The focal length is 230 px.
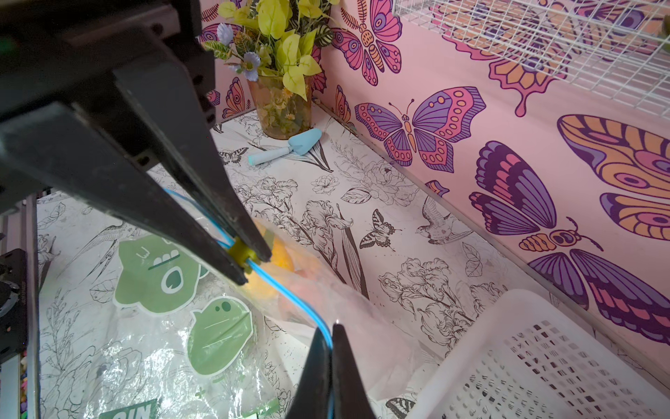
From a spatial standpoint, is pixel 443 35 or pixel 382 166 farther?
pixel 382 166

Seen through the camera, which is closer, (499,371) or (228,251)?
(228,251)

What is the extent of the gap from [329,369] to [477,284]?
17.21 inches

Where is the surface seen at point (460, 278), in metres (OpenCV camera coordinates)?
(0.235, 0.121, 0.421)

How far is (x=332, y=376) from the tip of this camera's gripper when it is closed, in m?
0.021

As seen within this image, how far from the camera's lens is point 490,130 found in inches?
15.83

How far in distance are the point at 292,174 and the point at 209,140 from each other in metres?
0.480

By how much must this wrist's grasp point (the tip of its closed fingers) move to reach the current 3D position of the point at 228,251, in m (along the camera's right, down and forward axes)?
(-0.044, -0.032, 0.005)

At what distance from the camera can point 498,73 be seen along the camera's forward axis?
0.357 metres

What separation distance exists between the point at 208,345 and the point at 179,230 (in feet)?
1.154

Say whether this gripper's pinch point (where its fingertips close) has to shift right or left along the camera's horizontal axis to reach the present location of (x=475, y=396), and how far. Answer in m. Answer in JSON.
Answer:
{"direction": "right", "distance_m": 0.201}

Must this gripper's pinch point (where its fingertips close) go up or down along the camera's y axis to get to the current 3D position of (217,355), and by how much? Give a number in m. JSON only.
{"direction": "down", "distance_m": 0.152}

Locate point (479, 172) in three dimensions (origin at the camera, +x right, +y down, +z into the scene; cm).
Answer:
(28.8, -5.9, 45.0)

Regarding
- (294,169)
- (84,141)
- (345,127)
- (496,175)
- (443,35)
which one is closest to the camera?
(84,141)

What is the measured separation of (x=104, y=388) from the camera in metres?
0.331

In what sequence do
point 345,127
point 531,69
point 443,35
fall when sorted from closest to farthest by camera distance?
point 531,69
point 443,35
point 345,127

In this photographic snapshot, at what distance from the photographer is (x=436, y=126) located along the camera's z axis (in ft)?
1.569

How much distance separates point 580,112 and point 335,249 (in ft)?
1.304

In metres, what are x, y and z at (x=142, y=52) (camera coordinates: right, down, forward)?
(-0.060, -0.046, 0.076)

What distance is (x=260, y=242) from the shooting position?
10.1 cm

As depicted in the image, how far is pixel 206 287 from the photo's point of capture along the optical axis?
411 mm

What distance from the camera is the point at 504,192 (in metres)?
0.429

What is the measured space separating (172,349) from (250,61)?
501mm

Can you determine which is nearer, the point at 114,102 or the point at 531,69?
the point at 114,102

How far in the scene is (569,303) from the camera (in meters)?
0.410

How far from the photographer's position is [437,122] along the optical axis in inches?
18.60

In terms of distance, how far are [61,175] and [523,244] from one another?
0.588m
